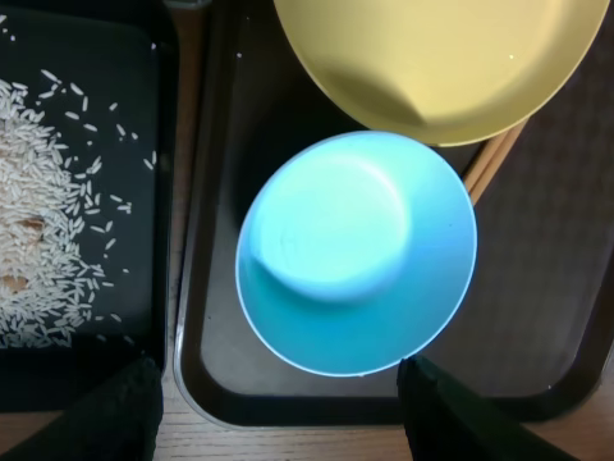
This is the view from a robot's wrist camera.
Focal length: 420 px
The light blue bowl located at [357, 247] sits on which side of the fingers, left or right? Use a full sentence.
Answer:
From the hand's current position, the light blue bowl located at [357, 247] is to the right.
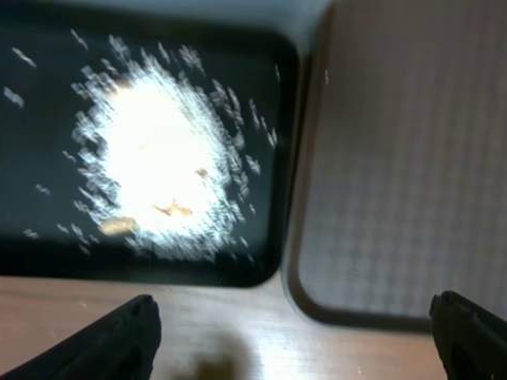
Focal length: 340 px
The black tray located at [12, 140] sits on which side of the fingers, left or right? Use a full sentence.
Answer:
From the hand's current position, the black tray located at [12, 140] is to the left.
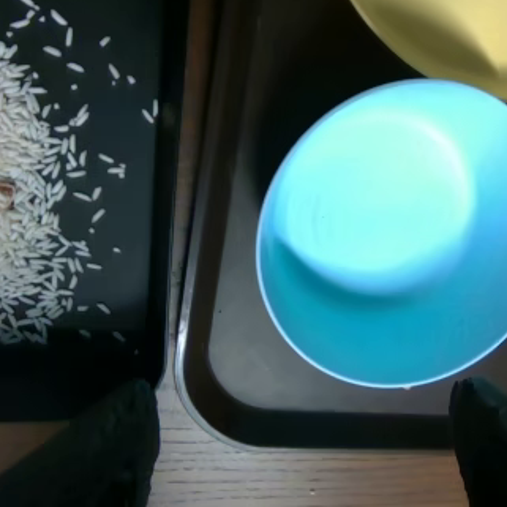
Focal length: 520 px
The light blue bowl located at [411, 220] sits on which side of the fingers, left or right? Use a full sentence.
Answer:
From the hand's current position, the light blue bowl located at [411, 220] is to the right.
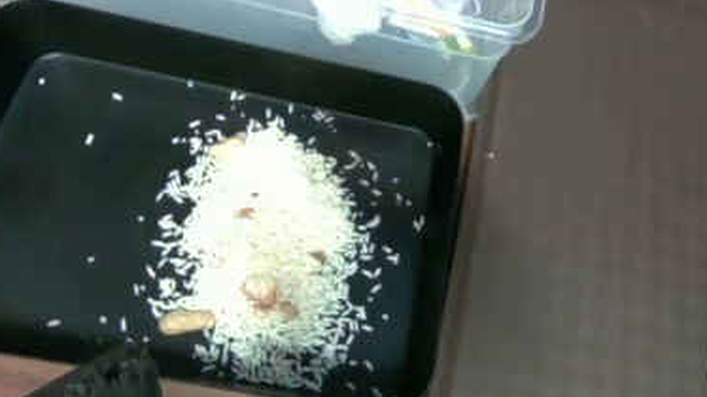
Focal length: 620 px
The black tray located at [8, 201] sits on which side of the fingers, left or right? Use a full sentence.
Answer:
From the hand's current position, the black tray located at [8, 201] is to the left.
